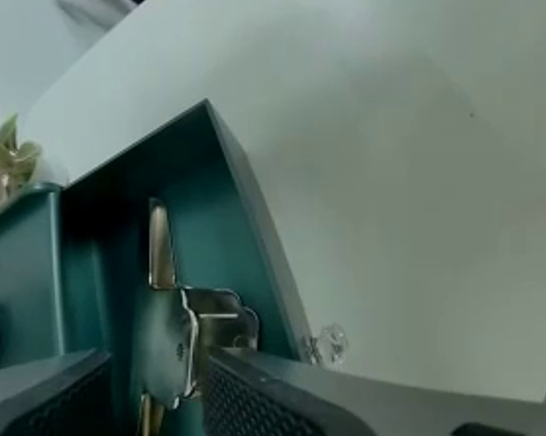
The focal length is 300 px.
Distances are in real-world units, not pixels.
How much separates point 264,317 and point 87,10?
1.028 metres

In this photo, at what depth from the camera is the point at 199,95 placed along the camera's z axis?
0.702 feet

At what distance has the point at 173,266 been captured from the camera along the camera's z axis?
0.181 m

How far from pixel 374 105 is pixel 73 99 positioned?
0.983 ft

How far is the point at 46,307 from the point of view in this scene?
0.125 meters

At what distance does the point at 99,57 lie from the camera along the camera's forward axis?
26.9 centimetres

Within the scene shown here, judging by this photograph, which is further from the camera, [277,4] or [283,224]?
[277,4]

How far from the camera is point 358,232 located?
6.47 inches

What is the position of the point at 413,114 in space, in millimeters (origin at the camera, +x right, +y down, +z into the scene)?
(81, -56, 169)

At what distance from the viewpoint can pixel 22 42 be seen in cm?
34.6

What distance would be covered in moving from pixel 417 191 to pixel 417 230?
0.066 feet

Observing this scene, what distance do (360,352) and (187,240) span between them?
11.7cm

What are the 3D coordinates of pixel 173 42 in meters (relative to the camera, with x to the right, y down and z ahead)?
(-0.081, -0.163, 0.237)

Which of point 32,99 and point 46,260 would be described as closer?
point 46,260

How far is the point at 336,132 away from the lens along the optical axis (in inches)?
7.04

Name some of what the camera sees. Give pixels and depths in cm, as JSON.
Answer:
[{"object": "drawer floor", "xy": [226, 211], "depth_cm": 18.3}]

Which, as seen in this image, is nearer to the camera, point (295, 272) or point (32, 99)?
point (295, 272)

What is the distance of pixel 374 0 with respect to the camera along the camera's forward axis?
0.192m
